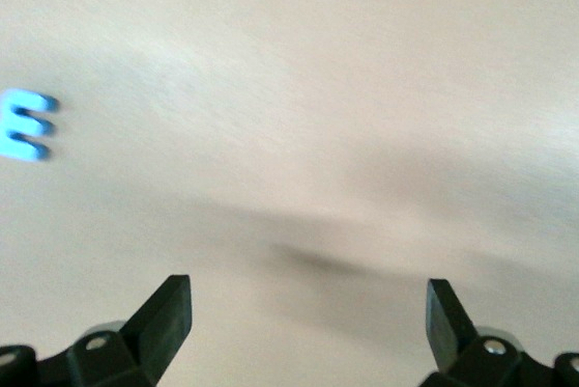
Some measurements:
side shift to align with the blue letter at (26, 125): 0.16 meters to the left.
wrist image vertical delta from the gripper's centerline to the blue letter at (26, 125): 0.07 meters up.
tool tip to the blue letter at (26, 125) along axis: 0.06 meters.
